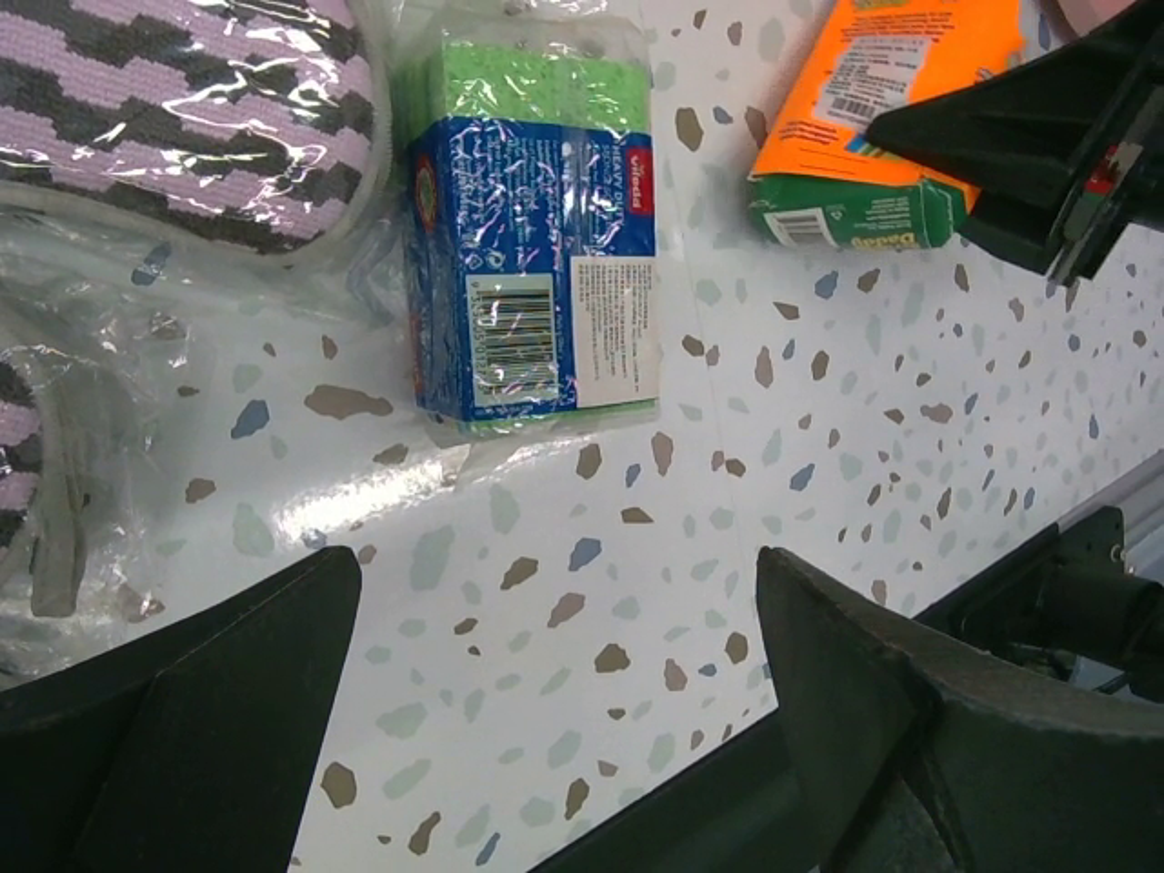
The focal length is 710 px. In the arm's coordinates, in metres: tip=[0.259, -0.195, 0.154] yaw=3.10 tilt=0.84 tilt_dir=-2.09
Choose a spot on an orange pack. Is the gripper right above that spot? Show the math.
Orange pack: pixel (886, 55)
Where the gripper would land: (395, 464)
Offset right in the picture ≈ 0.200 m
Offset up in the picture ≈ 0.172 m
Picture right, in the arm's axes = (cos(yaw), sin(yaw)) = (cos(3.10), sin(3.10)) = (-0.999, 0.042)
Picture up, in the arm's axes = (-sin(yaw), cos(yaw)) = (-0.042, -0.999)
Move = offset right * picture right + offset up * picture up = 0.200 * (-0.999, 0.042) + 0.172 * (-0.042, -0.999) = (-0.207, -0.163) m
Target = tip + move = (0.259, -0.195) + (-0.207, -0.163) = (0.052, -0.358) m
Length of the move = sqrt((-0.207)^2 + (-0.163)^2) = 0.263 m
Lined up (within 0.02 m)? 0.263 >= 0.02, so no
